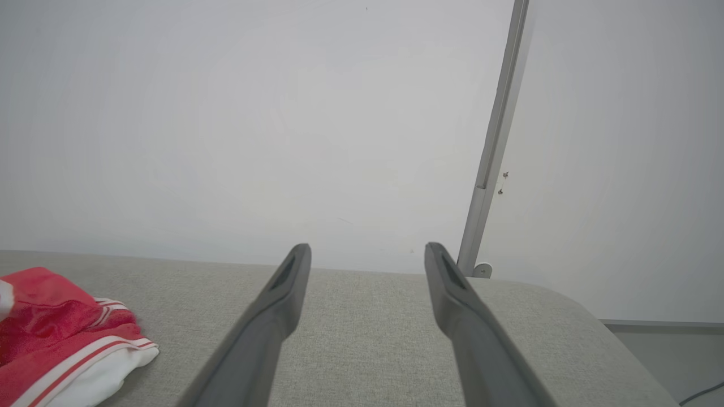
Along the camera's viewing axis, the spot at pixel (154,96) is 46 cm out.
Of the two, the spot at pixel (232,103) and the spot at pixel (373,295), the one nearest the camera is the spot at pixel (373,295).
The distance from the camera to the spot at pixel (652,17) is 47 cm.
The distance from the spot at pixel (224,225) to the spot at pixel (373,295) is 34 cm.
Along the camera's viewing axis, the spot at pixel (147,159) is 50 cm out.
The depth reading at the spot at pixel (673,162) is 57 cm.
